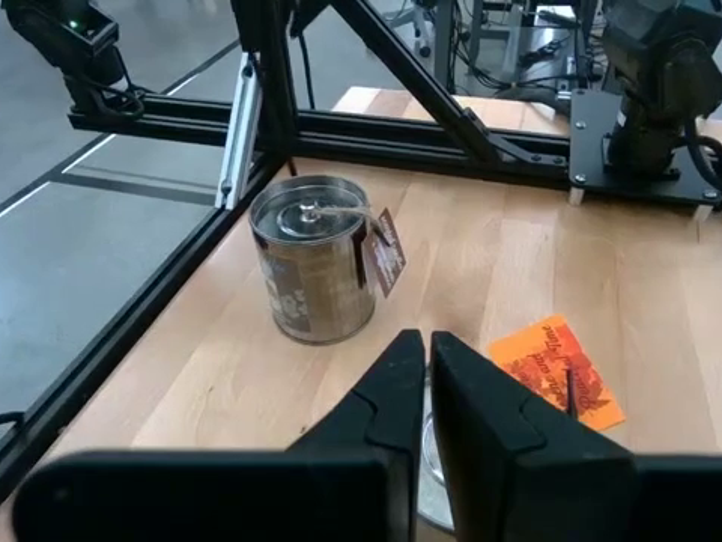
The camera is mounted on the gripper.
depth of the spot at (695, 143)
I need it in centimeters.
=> It's about 39.5 cm away.
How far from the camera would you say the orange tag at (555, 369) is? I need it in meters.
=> 0.193 m, roughly.
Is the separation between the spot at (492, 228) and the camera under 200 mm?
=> No
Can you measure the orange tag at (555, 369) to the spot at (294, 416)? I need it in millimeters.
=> Somewhere around 169 mm.
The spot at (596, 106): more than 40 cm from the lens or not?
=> Yes
